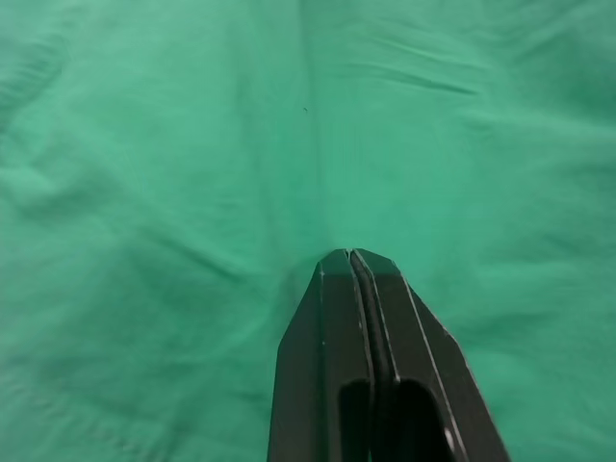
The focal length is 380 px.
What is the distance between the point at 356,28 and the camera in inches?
5.06

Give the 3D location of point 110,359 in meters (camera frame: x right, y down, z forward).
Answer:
(-0.043, 0.029, 0.083)

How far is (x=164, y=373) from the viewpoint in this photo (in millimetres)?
83

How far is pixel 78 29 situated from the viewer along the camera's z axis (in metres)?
0.121

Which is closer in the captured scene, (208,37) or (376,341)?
(376,341)

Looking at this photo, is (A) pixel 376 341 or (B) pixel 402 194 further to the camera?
(B) pixel 402 194

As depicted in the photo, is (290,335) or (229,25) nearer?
(290,335)

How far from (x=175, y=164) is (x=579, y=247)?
0.107 meters

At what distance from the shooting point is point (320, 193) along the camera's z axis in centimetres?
10.5

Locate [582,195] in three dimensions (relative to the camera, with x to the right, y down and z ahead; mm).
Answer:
(75, -9, 101)

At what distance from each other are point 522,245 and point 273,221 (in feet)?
0.213

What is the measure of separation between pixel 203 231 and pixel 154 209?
0.043 ft

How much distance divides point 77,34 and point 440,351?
13.9 cm

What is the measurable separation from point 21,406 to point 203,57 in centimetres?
9.8

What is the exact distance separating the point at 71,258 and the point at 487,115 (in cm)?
12.3

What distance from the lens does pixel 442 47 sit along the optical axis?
12.9cm

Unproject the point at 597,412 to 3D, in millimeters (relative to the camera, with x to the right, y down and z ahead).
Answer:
(64, 40, 82)

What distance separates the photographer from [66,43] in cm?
12.0

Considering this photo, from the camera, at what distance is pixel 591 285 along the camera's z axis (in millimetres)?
93

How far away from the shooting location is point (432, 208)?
107 mm

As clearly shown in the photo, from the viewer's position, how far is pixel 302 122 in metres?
0.112
